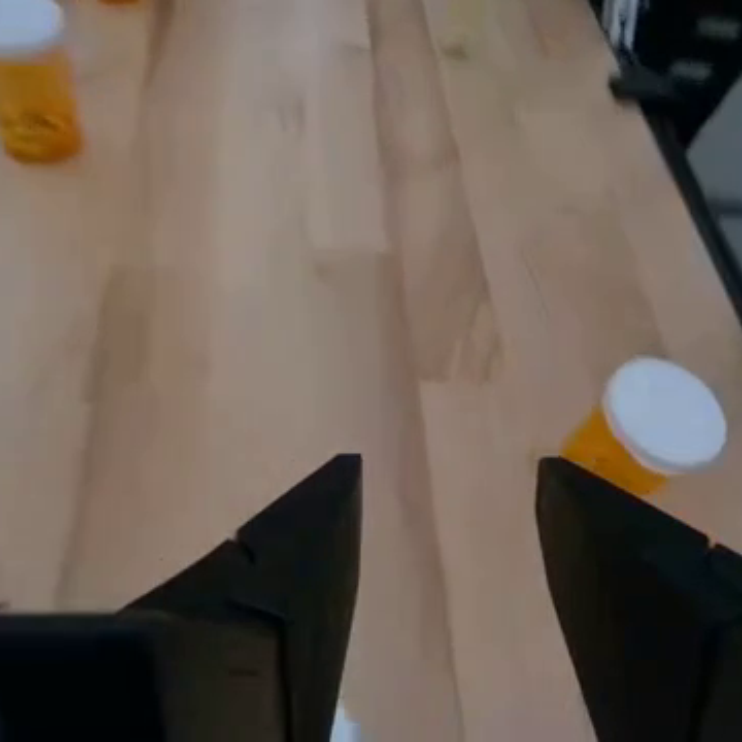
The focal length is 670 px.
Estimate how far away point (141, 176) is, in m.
0.341
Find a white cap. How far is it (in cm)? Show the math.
Location: (662, 405)
Endpoints: (619, 369), (709, 460)
Span in pixels = sqrt((709 - 619)^2 + (460 - 369)^2) = 128 px
True span ≈ 4.5 cm
Distance from the camera = focal length * true span / span in pixels = 670 * 4.5 / 128 = 23.6 cm
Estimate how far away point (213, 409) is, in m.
0.278
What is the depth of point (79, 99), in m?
0.363
